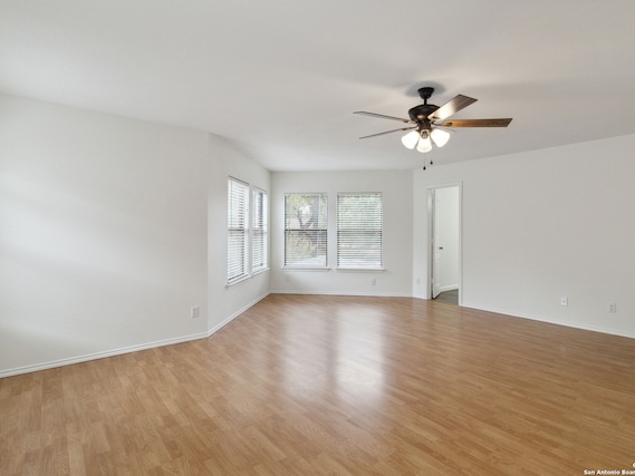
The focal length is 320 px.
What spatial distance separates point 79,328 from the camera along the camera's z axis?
132 inches

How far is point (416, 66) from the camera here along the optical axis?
94.0 inches

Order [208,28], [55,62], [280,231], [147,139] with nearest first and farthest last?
[208,28], [55,62], [147,139], [280,231]

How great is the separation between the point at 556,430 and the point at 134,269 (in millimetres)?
4111

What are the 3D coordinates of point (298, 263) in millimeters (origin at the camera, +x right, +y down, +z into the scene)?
(-399, 555, 6855)

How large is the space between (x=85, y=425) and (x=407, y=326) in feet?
12.4

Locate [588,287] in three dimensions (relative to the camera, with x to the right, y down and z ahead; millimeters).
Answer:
(3824, 692, 4407)

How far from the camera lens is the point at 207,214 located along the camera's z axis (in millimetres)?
4111

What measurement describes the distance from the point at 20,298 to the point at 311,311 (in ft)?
12.0

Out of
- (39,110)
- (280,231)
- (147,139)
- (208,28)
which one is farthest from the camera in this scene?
(280,231)

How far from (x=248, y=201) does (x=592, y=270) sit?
530cm

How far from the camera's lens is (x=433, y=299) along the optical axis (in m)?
6.38

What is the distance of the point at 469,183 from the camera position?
566 cm

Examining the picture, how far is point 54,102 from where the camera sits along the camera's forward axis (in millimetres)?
3170

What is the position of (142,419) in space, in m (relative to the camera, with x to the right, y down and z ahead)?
(-1.27, 1.33, 2.34)

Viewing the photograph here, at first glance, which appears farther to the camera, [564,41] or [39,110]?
[39,110]

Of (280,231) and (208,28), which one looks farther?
(280,231)

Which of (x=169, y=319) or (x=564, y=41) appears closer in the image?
(x=564, y=41)

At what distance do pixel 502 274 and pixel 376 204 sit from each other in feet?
8.75

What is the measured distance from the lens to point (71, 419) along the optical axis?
2347 mm

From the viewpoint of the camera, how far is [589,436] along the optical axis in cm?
209

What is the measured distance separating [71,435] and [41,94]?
2.94 metres

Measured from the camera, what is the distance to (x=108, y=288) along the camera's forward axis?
349cm
